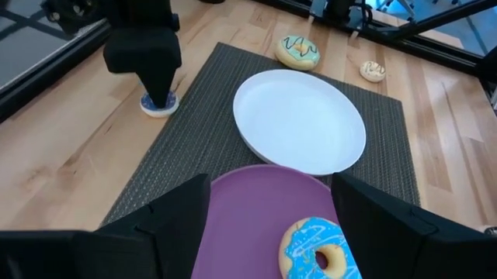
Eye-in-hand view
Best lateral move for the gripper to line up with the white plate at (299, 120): right.
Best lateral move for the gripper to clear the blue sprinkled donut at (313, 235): left.
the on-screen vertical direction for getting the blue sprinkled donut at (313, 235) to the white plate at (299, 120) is up
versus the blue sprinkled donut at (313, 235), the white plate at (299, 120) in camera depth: farther
